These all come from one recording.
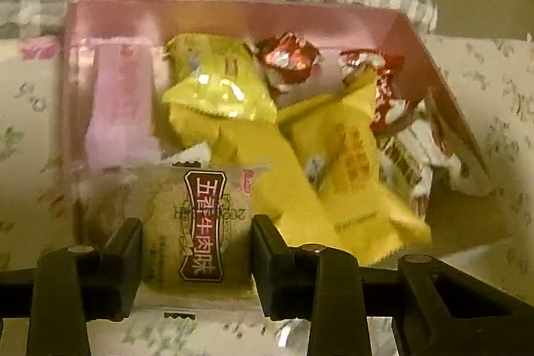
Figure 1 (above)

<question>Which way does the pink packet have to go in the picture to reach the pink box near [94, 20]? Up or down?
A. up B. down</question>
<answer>A. up</answer>
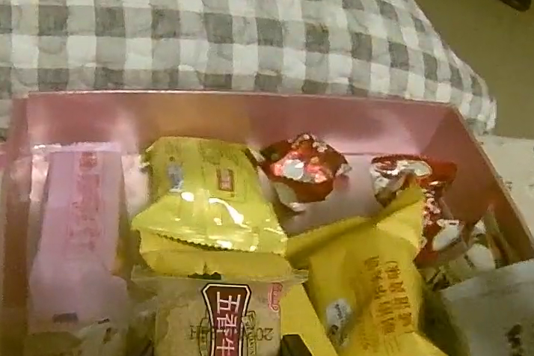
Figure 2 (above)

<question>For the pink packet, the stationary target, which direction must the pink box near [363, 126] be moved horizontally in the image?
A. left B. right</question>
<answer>A. left</answer>
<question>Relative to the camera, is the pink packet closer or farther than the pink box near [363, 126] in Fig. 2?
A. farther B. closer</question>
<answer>B. closer</answer>
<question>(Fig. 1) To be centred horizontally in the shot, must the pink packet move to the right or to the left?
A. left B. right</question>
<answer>B. right</answer>
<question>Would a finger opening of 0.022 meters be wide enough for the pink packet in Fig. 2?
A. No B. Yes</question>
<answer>A. No</answer>
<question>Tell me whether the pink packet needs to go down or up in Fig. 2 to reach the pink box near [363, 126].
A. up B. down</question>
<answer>A. up</answer>
